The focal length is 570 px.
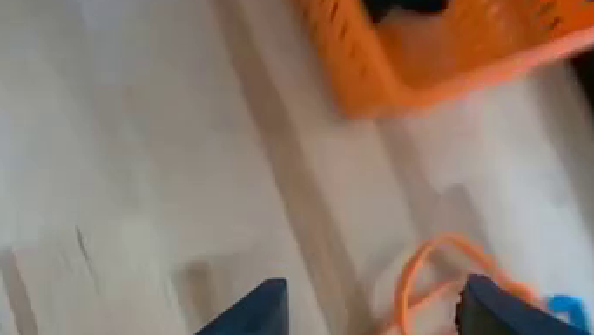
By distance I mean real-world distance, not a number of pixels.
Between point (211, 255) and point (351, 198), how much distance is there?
5.4cm

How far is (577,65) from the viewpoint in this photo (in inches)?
9.50

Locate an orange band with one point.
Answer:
[431,334]

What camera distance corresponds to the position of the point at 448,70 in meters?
0.23

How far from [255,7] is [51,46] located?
0.07 meters

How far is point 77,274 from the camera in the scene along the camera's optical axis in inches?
7.00

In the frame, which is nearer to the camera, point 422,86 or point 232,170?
point 232,170

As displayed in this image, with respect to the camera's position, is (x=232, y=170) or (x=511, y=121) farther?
(x=511, y=121)

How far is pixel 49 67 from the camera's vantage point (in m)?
0.19

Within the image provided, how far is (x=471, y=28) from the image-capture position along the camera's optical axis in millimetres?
233

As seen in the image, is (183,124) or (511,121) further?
(511,121)

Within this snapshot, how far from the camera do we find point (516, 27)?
23.4cm

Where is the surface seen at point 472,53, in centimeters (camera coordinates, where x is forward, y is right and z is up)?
(23.0, 7.2, 4.6)

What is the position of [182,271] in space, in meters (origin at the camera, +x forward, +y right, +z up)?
(0.185, -0.037, -0.034)

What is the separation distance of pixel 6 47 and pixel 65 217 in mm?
59

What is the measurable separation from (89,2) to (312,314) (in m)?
0.13

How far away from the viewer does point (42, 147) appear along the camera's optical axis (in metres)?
0.18

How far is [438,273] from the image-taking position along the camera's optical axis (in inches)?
8.04
